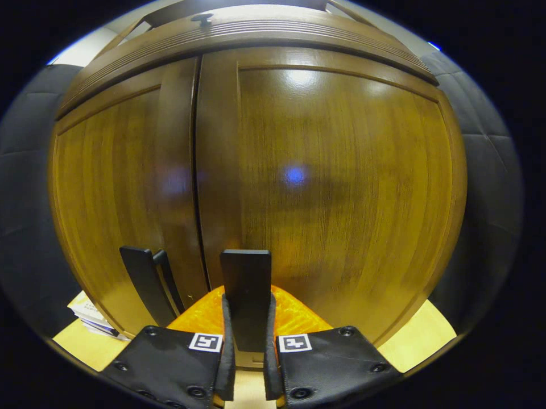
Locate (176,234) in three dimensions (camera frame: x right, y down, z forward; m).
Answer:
(-0.076, 0.027, 0.127)

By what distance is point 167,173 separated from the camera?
11.5 cm

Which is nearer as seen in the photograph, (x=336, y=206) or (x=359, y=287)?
(x=336, y=206)

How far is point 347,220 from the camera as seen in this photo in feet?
0.48

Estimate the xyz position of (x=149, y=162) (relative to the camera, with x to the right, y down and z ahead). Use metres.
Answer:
(-0.099, -0.040, 0.119)

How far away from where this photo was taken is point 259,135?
0.412 feet

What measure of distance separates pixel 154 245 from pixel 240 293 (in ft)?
0.32

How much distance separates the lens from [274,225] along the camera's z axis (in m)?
0.14

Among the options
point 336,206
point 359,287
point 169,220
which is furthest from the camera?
point 359,287

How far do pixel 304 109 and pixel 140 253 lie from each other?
0.583 feet

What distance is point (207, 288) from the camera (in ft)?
0.46

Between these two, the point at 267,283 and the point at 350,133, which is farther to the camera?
the point at 350,133

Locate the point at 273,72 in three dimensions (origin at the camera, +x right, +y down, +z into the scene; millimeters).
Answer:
(5, -125, 113)

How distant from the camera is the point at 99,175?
114 mm

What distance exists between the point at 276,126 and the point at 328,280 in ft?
0.54

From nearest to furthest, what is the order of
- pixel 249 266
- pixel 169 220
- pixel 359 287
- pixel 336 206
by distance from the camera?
1. pixel 249 266
2. pixel 169 220
3. pixel 336 206
4. pixel 359 287

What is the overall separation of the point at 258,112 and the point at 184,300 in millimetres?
204

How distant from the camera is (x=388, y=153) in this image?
136 millimetres

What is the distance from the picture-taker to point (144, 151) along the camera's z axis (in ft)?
0.38

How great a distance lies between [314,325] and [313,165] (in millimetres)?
123

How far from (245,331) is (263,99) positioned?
0.667ft

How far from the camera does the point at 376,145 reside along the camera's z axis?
13.4 centimetres

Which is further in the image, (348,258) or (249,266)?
(348,258)
